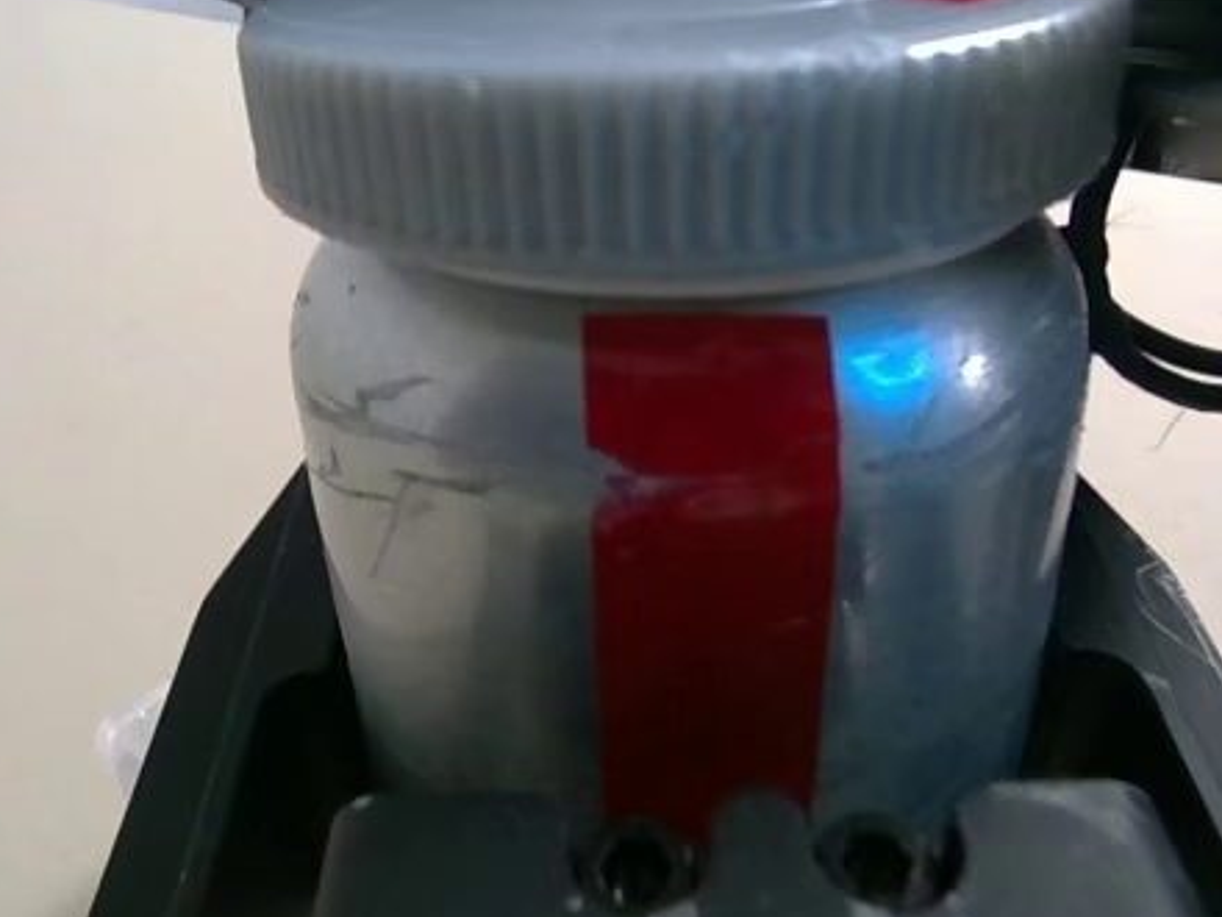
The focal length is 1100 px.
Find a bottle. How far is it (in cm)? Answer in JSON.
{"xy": [692, 343], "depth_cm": 6.4}
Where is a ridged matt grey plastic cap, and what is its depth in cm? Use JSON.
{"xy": [692, 106], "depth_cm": 5.8}
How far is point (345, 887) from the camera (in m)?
0.061
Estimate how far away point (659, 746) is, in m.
0.072
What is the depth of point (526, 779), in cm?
7.6
